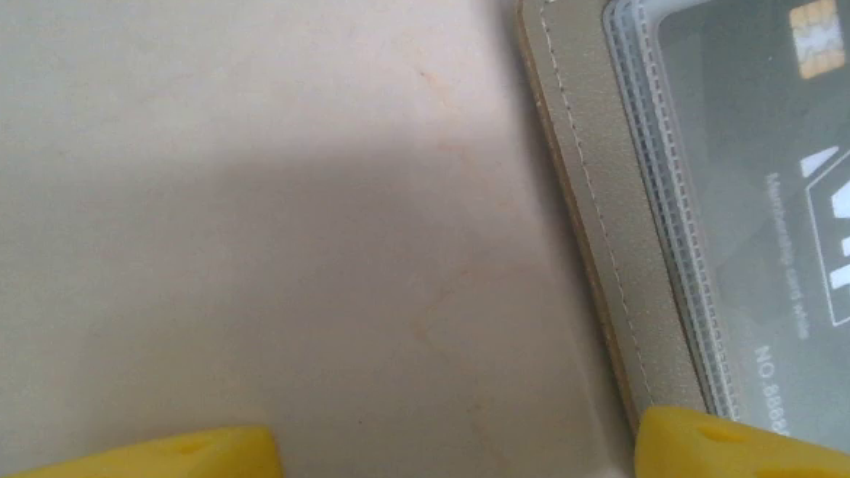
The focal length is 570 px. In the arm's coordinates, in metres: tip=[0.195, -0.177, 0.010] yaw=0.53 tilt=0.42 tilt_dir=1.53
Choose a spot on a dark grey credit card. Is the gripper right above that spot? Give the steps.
Dark grey credit card: at (786, 180)
Where the gripper would land: (445, 431)
Gap right in the picture ≈ 0.054 m
Gap up in the picture ≈ 0.041 m
Picture right, in the arm's axes = (cos(yaw), sin(yaw)) = (cos(0.53), sin(0.53)) = (0.863, 0.506)
Picture up, in the arm's axes = (-sin(yaw), cos(yaw)) = (-0.506, 0.863)
Move = gap right * picture right + gap up * picture up = 0.054 * (0.863, 0.506) + 0.041 * (-0.506, 0.863) = (0.026, 0.063) m
New position = tip + move = (0.195, -0.177) + (0.026, 0.063) = (0.221, -0.114) m
Distance to move = sqrt(0.026^2 + 0.063^2) = 0.068 m
Lined up (within 0.02 m)? 0.068 >= 0.02, so no
